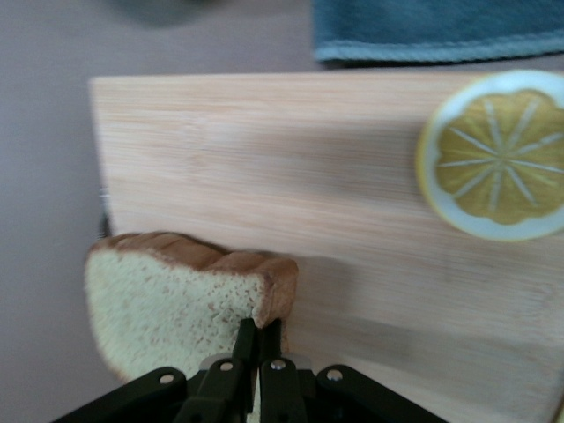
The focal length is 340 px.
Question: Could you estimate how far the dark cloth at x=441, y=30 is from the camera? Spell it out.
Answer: twelve centimetres

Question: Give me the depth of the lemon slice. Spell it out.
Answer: twelve centimetres

